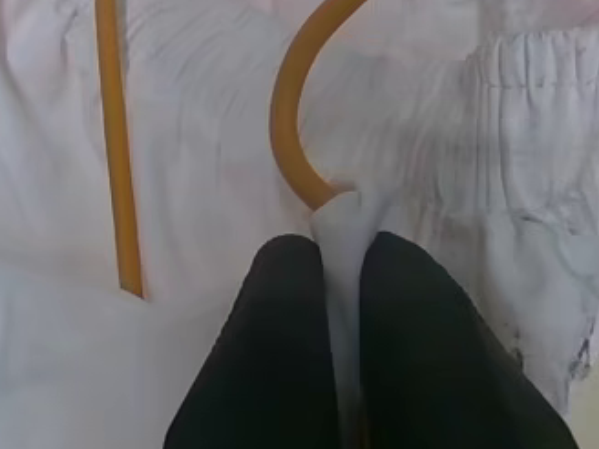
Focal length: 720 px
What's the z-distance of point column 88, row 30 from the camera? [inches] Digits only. 6.4
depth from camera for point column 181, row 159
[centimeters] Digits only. 14.9
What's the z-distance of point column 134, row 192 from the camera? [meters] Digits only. 0.157
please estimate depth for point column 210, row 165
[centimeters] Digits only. 14.4
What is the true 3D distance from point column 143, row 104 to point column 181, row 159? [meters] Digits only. 0.017
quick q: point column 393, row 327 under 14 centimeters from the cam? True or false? True.
